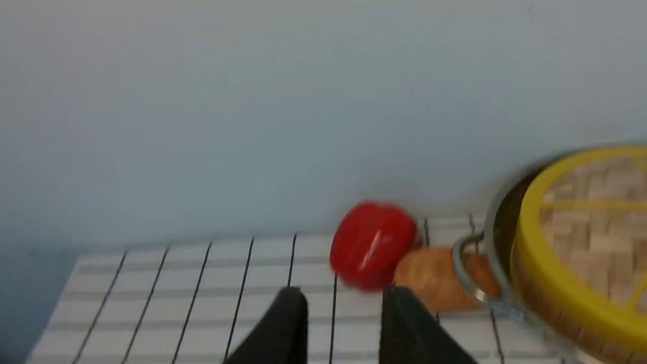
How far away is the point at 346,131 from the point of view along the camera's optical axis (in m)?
0.495

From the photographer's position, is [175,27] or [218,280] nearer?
[175,27]

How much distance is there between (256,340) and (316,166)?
438 millimetres

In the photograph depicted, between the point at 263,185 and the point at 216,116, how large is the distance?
0.094 m

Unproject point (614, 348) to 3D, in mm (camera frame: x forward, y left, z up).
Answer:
(357, -197, -113)

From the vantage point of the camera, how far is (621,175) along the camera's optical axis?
44.7 cm

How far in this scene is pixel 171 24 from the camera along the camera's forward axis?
1.400ft

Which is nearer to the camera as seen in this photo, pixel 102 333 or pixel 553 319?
pixel 553 319

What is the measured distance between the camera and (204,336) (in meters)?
0.506

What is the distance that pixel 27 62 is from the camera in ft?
1.487

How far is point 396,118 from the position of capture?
0.483 metres

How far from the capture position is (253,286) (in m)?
0.545

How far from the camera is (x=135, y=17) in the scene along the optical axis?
424 mm

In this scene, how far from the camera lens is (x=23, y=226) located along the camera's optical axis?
598 millimetres

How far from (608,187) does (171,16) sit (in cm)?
37.7

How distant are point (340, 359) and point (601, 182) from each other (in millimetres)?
268

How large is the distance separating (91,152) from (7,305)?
1.086ft

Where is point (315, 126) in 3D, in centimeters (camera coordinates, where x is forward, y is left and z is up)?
(49.1, 0.7, 5.1)

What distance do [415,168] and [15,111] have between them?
0.373 metres

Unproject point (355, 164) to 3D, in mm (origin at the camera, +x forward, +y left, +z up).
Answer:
(524, -31, 17)

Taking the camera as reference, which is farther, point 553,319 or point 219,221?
point 219,221
